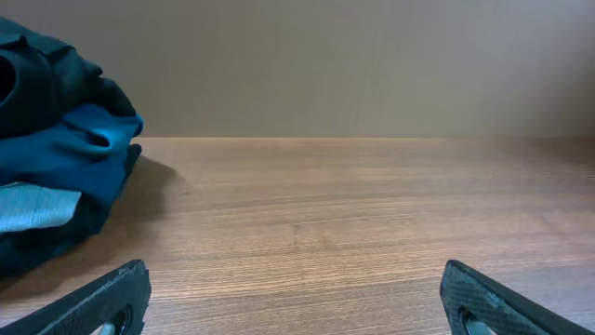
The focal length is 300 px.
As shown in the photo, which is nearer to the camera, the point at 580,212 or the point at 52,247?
the point at 52,247

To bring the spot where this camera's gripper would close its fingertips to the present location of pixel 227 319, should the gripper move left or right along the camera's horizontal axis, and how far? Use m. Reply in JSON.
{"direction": "left", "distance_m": 0.063}

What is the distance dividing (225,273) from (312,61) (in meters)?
0.404

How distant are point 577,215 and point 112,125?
0.673 m

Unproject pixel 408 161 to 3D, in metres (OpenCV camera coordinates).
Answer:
(0.211, -0.013, 0.579)

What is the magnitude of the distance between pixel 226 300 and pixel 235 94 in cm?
38.8

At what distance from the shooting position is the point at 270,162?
0.531 m

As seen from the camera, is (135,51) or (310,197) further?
(135,51)

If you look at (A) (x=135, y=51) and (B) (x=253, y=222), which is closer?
(B) (x=253, y=222)

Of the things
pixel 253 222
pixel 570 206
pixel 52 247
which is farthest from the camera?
pixel 570 206

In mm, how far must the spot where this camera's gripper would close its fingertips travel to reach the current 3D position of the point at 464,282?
49

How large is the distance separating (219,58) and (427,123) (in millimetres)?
459

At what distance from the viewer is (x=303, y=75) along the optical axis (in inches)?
22.38

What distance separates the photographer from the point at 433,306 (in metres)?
0.297

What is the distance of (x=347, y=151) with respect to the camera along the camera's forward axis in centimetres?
59.5

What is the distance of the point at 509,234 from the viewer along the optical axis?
15.98 inches

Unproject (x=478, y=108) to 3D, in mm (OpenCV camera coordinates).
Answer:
(404, -134, 674)

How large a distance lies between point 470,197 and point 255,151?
375 millimetres

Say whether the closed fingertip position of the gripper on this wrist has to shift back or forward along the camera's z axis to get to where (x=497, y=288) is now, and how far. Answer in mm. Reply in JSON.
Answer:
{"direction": "back", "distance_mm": 22}

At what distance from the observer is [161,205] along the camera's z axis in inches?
15.84

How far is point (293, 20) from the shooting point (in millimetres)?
512

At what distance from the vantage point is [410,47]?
0.571 metres

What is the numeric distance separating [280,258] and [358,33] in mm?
420

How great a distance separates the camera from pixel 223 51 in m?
0.522

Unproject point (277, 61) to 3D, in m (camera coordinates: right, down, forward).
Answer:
(-0.038, -0.193, 0.547)

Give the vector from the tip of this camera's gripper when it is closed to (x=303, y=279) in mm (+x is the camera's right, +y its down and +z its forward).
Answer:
(6, 82, 219)

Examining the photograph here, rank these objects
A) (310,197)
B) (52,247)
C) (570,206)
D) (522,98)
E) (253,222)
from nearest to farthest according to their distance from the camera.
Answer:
(52,247), (253,222), (310,197), (570,206), (522,98)
